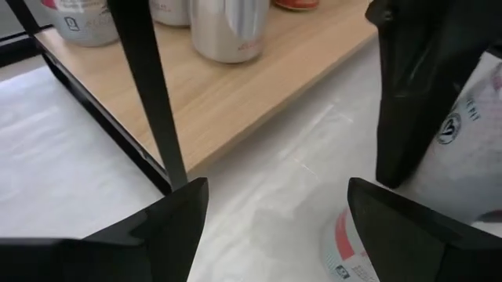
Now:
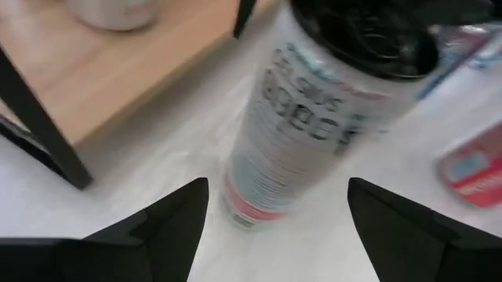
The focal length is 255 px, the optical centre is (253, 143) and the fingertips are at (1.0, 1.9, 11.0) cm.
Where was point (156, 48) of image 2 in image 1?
[261, 81]
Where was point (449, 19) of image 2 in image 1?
out of view
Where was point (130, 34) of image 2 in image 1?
[238, 66]
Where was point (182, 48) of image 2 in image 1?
[286, 81]
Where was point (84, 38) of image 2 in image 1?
[199, 70]
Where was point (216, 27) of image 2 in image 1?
[318, 60]
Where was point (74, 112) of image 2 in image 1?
[190, 138]
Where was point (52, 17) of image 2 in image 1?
[176, 50]
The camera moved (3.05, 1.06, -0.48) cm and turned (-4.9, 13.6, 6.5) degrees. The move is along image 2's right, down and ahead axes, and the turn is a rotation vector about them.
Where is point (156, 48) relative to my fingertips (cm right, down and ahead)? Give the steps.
Same point in image 1: (261, 81)
Lens distortion: small
Without the rotation = (261, 81) rotated by (4.9, -13.6, -6.5) degrees = (190, 58)
Disparity in x = 190 - 156 = 34 px
Pixels from centre = 190 - 253 = -63 px
Depth = (focal length * move right - pixels from centre * move ahead) / disparity = (255 * 3.05 - (-63) * (-0.48)) / 34 = (777.75 - 30.24) / 34 = 747.51 / 34 = 22.0 cm
Right of the camera = (x - centre x) * depth / focal length = (156 - 253) * 22.0 / 255 = -8.4 cm
Down from the camera = (y - centre y) * depth / focal length = (48 - 143) * 22.0 / 255 = -8.2 cm
Offset = (right, down, depth) - fingertips = (-8.4, -8.2, 22.0) - (1.0, 1.9, 11.0) = (-9.4, -10.1, 11.0) cm
If I closed now, would that point be between the fingertips? no
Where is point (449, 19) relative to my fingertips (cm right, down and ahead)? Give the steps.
Same point in image 1: out of view, so can't triangulate
Depth: about 12.5 cm
Right of the camera: about 9.8 cm
Down from the camera: about -6.2 cm
Offset = (right, down, depth) - fingertips = (9.8, -6.2, 12.5) - (1.0, 1.9, 11.0) = (8.8, -8.1, 1.5) cm
If I closed now, would that point be between the fingertips? no
